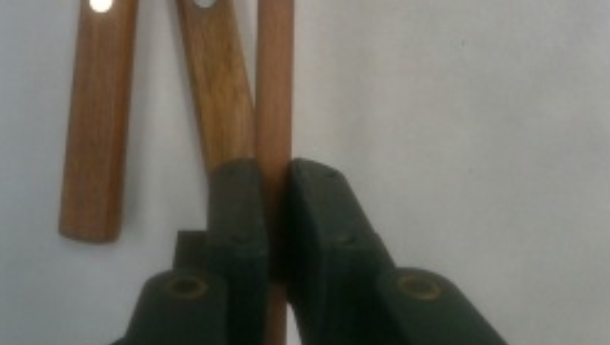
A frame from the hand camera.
foreground pick, the chopstick seen at (273, 20) vs the spot at pixel (149, 40) = chopstick seen at (273, 20)
the spot at pixel (601, 8) z distance from camera (m) = 0.17
the spot at pixel (531, 149) camera range (m) = 0.16
estimated depth of the spot at pixel (3, 103) (m) = 0.13
farther of the spot at pixel (540, 142) and the spot at pixel (188, 115) = spot at pixel (540, 142)
